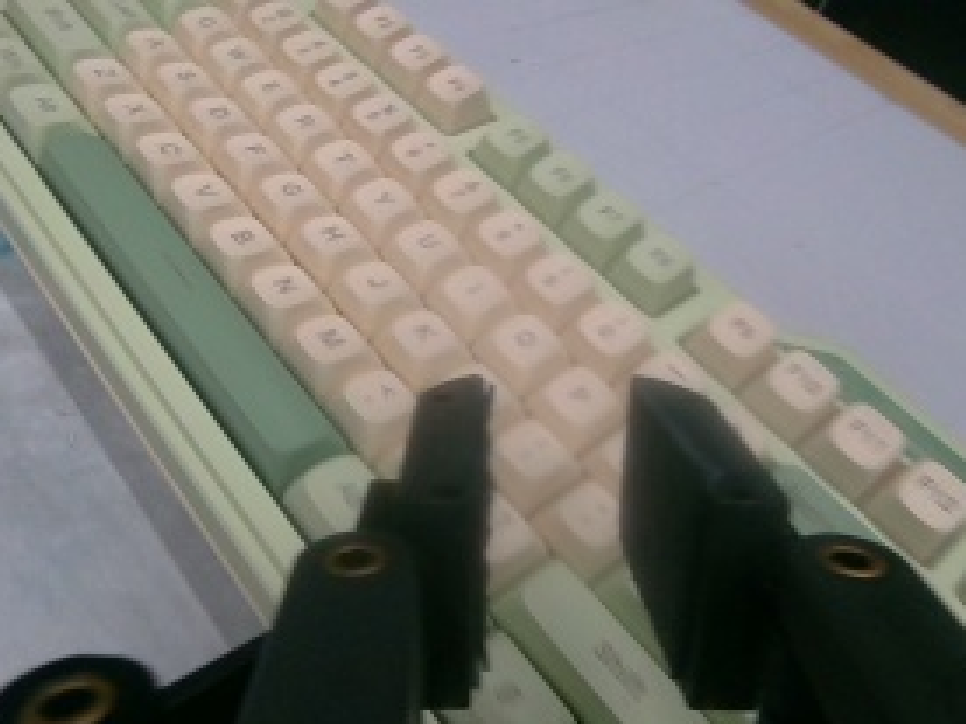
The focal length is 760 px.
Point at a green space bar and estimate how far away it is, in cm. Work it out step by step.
Pixel: (278, 428)
Opposite edges: (152, 327), (214, 281)
Size in pixels = √((214 - 152)² + (327 - 281)²) = 77 px
Actual size ≈ 1.7 cm
Distance = focal length × actual size / size in pixels = 760 × 1.7 / 77 = 16.8 cm
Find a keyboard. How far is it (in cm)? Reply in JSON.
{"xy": [313, 236], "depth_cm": 18.6}
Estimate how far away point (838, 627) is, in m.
0.064
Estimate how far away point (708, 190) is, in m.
0.292
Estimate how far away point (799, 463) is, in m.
0.175
